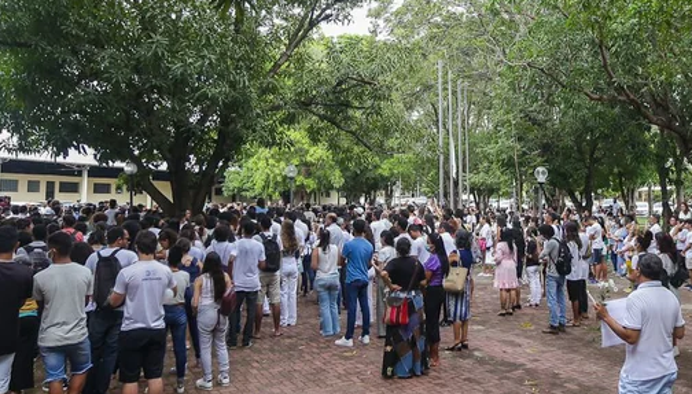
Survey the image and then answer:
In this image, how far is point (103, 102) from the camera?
14390mm

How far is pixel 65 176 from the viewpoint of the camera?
4184cm

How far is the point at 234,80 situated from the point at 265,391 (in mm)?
8298

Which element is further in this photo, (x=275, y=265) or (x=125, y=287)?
(x=275, y=265)

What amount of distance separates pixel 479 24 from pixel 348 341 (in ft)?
87.8

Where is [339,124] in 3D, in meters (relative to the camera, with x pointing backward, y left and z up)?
(-20.09, 0.10, 2.21)

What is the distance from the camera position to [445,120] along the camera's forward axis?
4022 centimetres

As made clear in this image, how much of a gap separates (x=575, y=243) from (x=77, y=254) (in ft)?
23.2

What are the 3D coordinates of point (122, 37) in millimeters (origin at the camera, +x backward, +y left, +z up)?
(-14497, 4527, 3351)

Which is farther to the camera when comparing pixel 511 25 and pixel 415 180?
pixel 415 180

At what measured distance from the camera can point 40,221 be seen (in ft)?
34.3

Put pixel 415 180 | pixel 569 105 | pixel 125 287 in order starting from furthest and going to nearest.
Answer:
pixel 415 180 → pixel 569 105 → pixel 125 287

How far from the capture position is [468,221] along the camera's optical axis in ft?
70.9

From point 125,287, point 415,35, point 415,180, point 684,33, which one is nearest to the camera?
point 125,287

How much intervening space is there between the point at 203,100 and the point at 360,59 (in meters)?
6.09

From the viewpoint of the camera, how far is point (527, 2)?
22594 millimetres

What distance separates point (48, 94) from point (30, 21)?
1.72 meters

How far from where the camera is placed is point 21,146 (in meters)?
16.4

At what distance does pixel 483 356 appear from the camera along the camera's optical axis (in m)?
9.15

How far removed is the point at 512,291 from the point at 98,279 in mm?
7618

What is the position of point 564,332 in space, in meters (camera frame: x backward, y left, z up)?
(-10.37, -3.53, -2.18)

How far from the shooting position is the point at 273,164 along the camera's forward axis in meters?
42.4

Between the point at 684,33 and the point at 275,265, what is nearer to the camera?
the point at 275,265
